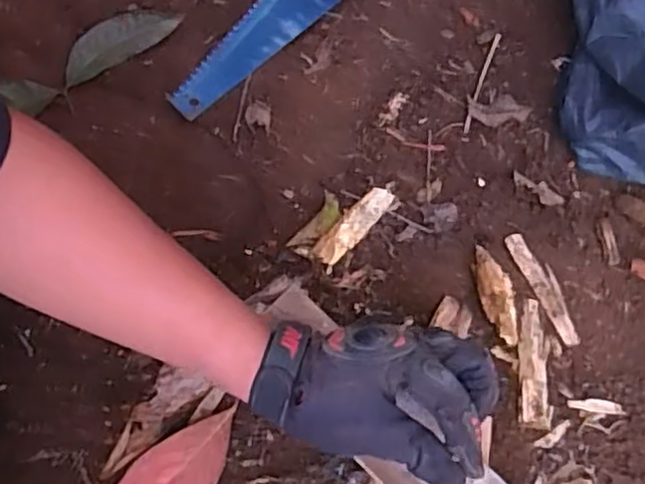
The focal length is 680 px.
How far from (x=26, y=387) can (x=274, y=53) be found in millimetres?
347

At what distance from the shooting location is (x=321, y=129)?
24.25 inches

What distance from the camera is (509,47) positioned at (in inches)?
26.08

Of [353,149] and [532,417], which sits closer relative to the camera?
[532,417]

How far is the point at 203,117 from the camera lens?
0.598 m

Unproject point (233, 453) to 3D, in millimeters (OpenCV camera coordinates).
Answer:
(-66, 158, 520)

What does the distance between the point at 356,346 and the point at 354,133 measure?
0.243 metres

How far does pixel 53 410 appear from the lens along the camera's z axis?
518 millimetres

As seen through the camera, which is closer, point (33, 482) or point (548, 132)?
point (33, 482)

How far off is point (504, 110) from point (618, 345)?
23.5 centimetres

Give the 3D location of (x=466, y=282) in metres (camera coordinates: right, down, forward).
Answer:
(0.122, 0.034, 0.574)

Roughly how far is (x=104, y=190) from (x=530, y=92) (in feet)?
1.386

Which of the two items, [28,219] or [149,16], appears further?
[149,16]

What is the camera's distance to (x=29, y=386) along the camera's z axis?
520 millimetres

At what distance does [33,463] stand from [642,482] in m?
0.462

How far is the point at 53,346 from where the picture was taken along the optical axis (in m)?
0.531

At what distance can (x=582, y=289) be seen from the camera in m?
0.579

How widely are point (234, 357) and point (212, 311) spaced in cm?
3.4

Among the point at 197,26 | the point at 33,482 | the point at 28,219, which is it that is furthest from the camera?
the point at 197,26

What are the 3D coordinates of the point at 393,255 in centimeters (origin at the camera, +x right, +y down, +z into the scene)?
(6.1, 1.1, 58.1)

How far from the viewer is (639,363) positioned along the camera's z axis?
0.557m

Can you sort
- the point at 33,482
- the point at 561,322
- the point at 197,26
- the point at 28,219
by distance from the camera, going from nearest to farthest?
the point at 28,219
the point at 33,482
the point at 561,322
the point at 197,26

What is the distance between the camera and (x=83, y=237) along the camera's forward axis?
0.408m
